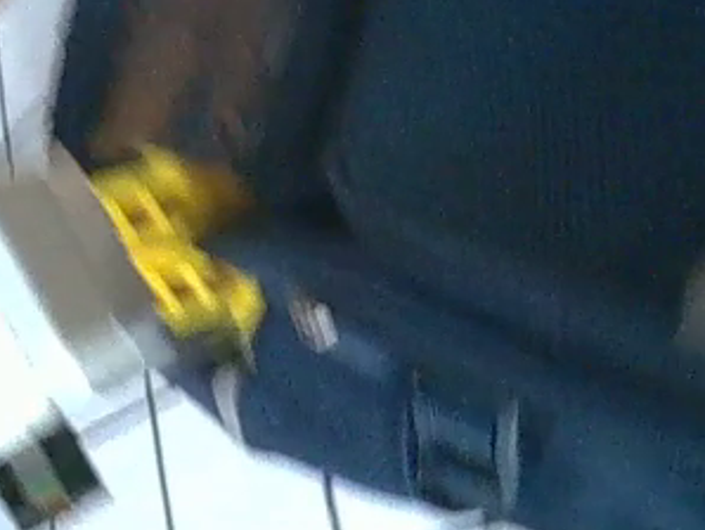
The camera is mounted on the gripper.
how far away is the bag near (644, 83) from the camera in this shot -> 221 millimetres
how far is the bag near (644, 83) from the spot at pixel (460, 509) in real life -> 108 millimetres
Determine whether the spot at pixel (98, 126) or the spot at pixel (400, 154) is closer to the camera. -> the spot at pixel (400, 154)
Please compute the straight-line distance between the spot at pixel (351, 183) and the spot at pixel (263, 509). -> 170 millimetres
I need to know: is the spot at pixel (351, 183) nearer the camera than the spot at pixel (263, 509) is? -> yep
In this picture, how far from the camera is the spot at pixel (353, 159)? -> 266 millimetres
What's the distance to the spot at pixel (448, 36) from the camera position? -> 250 millimetres
